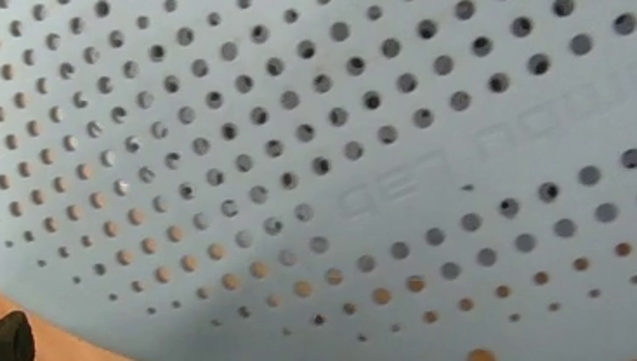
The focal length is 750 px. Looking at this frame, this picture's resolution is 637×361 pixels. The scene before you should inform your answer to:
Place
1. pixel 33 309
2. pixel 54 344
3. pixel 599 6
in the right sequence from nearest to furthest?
pixel 599 6 < pixel 33 309 < pixel 54 344

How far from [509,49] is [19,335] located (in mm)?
93

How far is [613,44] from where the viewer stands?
0.286ft

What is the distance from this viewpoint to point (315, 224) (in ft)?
0.318

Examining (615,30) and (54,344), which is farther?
(54,344)

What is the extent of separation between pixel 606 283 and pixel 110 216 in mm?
64

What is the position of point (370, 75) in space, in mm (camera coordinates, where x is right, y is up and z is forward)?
(6, 12, 93)

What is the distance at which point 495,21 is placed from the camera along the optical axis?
0.089 metres

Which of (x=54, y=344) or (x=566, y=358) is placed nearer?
(x=566, y=358)

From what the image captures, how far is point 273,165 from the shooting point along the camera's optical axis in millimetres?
97

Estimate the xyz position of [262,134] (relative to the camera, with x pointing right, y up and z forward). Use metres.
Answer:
(-0.007, 0.006, 0.096)

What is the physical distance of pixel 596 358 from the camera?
0.303 feet

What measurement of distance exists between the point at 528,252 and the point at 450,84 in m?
0.022

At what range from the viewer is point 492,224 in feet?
0.302

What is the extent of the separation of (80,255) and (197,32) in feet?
0.120

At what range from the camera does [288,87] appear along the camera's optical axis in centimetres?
9.5

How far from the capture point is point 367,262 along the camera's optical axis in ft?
0.319

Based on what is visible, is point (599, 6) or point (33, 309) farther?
point (33, 309)

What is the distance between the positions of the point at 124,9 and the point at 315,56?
2.6 cm

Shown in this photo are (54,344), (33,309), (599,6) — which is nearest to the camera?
(599,6)

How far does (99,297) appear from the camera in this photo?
0.348 feet

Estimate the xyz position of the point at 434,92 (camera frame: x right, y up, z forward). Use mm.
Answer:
(13, 10, 92)

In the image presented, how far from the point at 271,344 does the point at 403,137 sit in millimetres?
33
